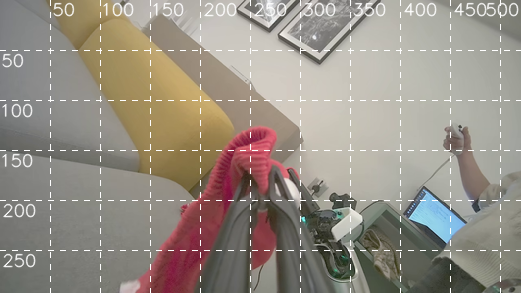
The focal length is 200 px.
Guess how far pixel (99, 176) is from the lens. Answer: Looks like 495 millimeters.
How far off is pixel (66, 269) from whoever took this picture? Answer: It's 266 millimeters away.
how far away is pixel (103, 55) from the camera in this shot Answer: That's 958 millimeters.
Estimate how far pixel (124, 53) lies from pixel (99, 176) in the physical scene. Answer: It comes to 739 millimeters.
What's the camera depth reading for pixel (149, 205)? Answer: Somewhere near 537 millimeters.
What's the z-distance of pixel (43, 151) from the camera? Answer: 493 millimeters from the camera.
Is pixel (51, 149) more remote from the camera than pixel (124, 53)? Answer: no
